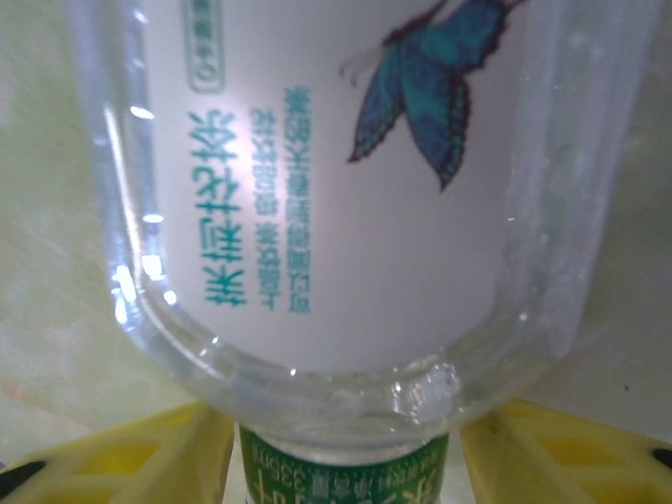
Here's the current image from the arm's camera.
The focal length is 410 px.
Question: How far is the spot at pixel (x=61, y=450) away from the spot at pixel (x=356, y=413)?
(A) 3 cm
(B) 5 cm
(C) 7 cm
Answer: (B)

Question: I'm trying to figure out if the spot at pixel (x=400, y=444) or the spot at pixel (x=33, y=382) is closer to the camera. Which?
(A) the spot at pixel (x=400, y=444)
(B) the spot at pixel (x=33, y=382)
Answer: (A)

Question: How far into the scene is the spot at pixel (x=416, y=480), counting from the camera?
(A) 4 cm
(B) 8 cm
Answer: (B)

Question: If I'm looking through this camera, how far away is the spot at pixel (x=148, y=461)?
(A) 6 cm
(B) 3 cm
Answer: (A)

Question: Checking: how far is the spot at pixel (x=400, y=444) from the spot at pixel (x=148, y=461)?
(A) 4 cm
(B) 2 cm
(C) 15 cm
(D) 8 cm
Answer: (A)

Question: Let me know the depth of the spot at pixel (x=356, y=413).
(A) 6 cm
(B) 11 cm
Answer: (A)

